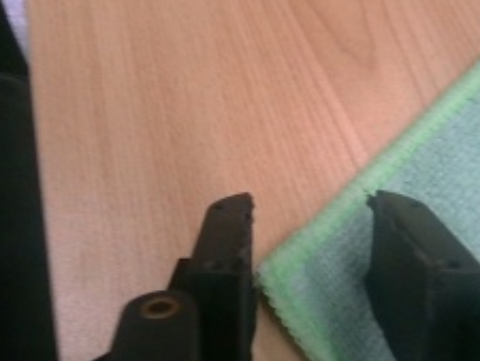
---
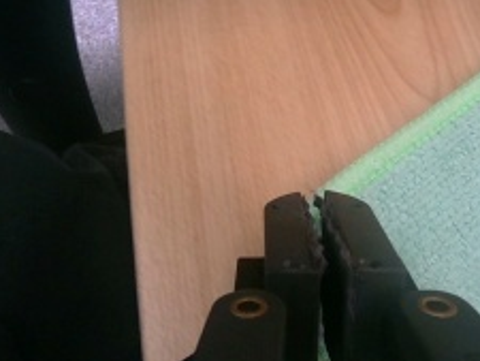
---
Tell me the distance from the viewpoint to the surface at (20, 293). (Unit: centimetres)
14.8 centimeters

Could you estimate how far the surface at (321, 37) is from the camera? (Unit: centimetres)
16.6 centimeters

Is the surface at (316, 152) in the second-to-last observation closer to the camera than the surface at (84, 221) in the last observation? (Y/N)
Y

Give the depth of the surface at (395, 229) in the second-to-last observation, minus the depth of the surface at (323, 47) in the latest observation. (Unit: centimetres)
-8.4 centimeters

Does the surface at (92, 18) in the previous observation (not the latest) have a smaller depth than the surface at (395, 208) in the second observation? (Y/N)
N

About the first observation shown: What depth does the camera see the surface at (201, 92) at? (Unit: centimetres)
13.8 centimeters

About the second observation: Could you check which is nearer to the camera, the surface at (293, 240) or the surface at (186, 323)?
the surface at (293, 240)

